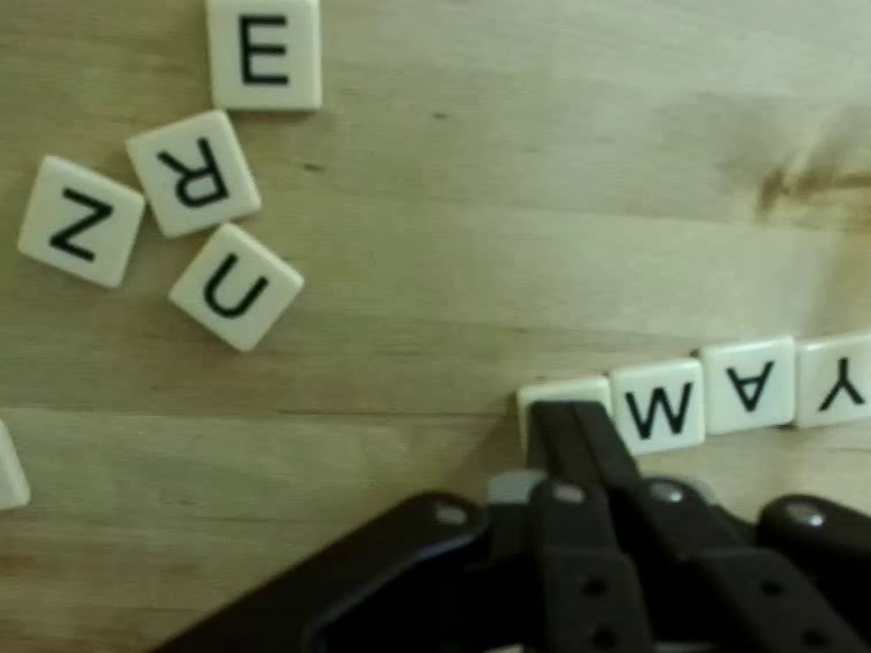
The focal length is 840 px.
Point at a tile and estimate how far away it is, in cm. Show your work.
Pixel: (238, 285)
Opposite edges: (196, 257), (277, 318)
Apparent span = √((277 - 196)² + (318 - 257)²) = 101 px
Physical span ≈ 1.8 cm
Distance = focal length × physical span / apparent span = 840 × 1.8 / 101 = 15.0 cm
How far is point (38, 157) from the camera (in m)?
0.150
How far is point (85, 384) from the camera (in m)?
0.165
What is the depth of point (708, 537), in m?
0.113
